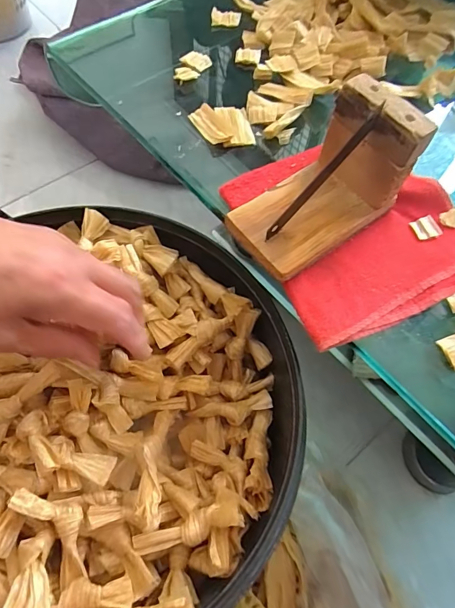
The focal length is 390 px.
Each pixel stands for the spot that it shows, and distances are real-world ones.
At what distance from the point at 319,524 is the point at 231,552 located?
0.242m

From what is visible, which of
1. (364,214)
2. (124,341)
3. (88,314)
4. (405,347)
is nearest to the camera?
(88,314)

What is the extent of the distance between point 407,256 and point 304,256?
81 mm

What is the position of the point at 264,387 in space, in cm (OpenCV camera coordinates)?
(3.1, 7.1, 33.8)

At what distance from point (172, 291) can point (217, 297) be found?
0.041 metres

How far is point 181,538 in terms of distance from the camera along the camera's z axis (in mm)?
254

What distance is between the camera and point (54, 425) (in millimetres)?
273

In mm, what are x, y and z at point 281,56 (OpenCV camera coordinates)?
(52, -238, 378)

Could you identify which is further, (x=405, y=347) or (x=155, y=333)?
(x=405, y=347)

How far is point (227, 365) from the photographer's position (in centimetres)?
35.3

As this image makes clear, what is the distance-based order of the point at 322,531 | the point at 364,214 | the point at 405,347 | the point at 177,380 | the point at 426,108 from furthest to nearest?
1. the point at 405,347
2. the point at 322,531
3. the point at 426,108
4. the point at 177,380
5. the point at 364,214

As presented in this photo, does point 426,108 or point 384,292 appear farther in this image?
point 426,108

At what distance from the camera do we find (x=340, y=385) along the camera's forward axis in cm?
67.6

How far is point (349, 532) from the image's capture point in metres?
0.447

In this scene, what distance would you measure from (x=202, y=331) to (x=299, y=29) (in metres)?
0.308

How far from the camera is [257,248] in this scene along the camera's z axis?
0.853 feet

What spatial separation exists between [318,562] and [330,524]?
0.069 meters

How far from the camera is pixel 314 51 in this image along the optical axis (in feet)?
1.220

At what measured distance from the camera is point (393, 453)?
634 millimetres

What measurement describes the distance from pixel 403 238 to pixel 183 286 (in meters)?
0.178

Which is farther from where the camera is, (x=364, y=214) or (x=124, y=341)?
(x=364, y=214)

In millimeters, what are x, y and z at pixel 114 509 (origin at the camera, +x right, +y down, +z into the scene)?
(-75, 136, 261)

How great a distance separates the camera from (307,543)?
471mm
